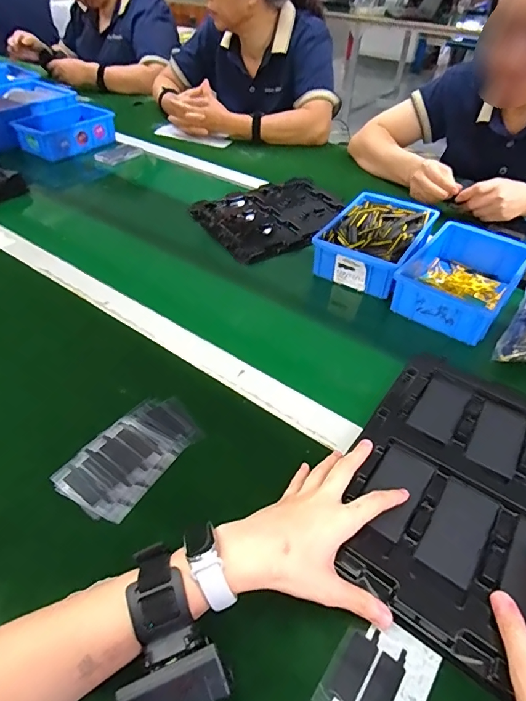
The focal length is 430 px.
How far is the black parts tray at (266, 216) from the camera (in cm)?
83.2
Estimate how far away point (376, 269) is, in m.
0.677
